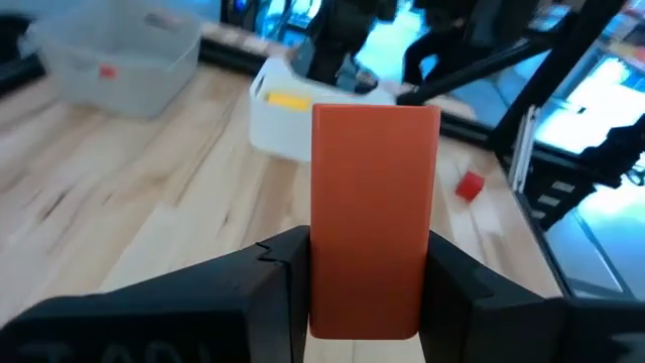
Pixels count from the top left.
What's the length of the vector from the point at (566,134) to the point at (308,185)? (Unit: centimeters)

314.3 cm

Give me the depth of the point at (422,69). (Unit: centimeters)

248.9 cm

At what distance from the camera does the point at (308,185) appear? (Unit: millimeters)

433 mm

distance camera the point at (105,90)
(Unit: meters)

0.401 m

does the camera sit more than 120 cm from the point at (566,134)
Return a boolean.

true

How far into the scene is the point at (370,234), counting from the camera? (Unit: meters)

0.088 m

